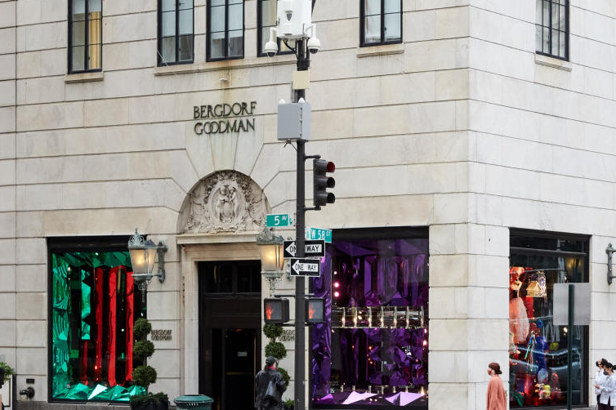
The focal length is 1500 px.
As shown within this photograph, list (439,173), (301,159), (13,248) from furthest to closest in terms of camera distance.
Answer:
(13,248) → (439,173) → (301,159)

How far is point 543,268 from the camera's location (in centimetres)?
3080

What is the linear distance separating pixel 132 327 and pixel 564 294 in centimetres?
1092

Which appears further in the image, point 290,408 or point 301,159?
point 290,408

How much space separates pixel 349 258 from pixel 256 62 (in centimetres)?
451

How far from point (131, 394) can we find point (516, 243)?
886cm

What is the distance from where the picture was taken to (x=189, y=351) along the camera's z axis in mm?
31642

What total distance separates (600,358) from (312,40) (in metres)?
11.2

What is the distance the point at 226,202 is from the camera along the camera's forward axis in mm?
31351

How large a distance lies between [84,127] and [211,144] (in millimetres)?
3349

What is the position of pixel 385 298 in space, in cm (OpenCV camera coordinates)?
(153, 185, 2959)

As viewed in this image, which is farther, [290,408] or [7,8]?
[7,8]

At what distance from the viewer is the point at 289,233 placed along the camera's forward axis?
30514 mm

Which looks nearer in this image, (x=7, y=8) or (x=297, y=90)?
(x=297, y=90)

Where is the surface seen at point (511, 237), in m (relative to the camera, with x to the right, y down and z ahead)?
(4.04, 0.64, 29.70)

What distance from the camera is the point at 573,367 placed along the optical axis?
1245 inches

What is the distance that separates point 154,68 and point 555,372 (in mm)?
10665

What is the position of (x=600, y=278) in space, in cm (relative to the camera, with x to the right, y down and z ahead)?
(633, 159, 3225)

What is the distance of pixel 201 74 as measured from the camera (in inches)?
1244

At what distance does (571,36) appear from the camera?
31365 mm

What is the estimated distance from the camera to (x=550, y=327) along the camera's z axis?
31094 mm

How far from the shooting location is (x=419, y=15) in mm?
29001

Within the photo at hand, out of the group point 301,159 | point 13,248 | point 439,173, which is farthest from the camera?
point 13,248
